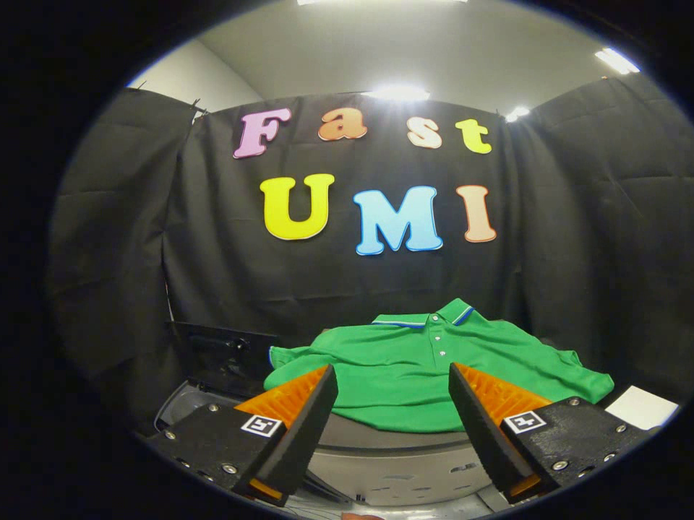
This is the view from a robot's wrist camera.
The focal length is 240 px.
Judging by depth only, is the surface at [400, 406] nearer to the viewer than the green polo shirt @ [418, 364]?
Yes
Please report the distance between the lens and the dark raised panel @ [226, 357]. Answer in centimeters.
46.8
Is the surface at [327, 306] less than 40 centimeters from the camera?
No
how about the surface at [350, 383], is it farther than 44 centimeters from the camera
No
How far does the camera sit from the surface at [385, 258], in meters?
0.954
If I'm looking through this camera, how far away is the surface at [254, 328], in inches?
36.9
